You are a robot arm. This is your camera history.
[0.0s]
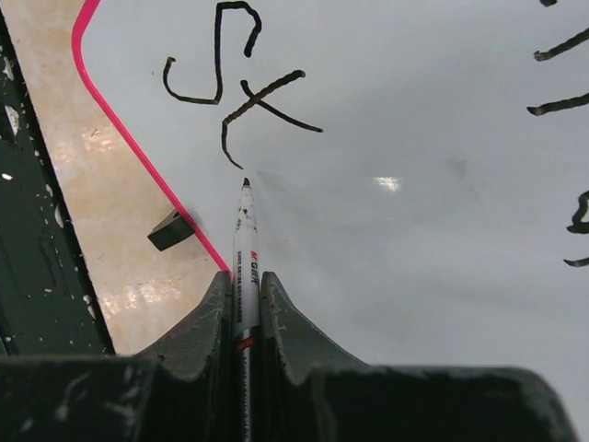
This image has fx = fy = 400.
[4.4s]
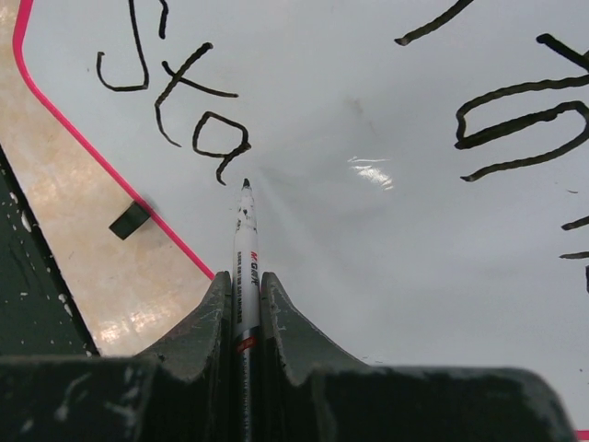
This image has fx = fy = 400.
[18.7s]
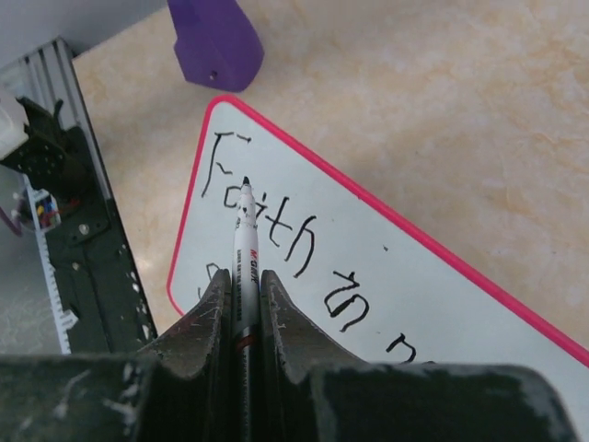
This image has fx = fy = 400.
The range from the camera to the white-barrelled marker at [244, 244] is 6.0 in.
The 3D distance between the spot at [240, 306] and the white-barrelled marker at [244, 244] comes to 2.1 in.
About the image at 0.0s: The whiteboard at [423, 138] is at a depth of 5.8 in.
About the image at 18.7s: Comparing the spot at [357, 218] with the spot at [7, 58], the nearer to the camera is the spot at [357, 218].
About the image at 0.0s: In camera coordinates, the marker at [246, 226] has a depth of 6.2 in.
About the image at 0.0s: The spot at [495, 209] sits 5.9 in from the camera.
